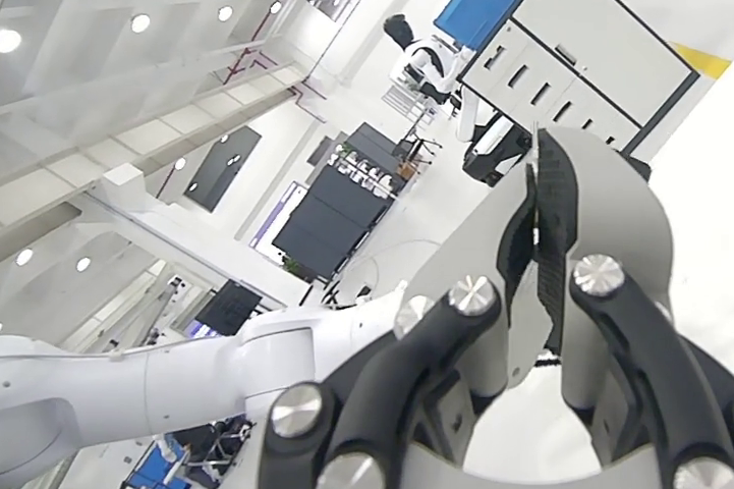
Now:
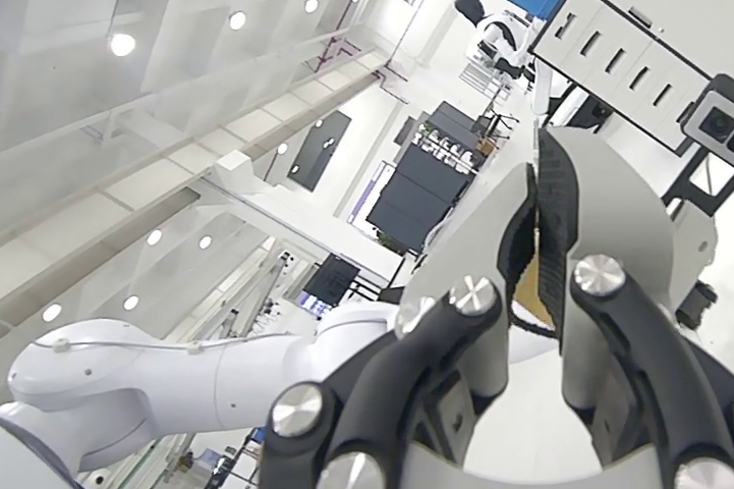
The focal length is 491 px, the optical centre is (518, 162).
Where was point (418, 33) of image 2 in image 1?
[341, 51]
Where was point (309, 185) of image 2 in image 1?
[209, 205]
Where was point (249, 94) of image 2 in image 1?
[150, 102]
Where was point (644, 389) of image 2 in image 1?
on the gripper
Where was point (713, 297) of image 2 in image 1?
hidden
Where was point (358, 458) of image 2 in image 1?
on the gripper
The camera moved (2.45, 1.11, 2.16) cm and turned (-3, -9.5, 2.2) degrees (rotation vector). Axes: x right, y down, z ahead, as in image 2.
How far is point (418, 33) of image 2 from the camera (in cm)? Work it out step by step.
In image 1: (341, 51)
Lens distortion: small
Corrected for the turn = (341, 51) rotated by (3, 9.5, -2.2) degrees = (423, 34)
Disparity in x = 423 - 418 = 5 px, too small to triangulate
Depth by eye ≈ 682.0 cm
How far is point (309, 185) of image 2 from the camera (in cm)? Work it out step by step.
In image 1: (209, 205)
Lens distortion: too large to triangulate
Depth by eye ≈ 668.3 cm
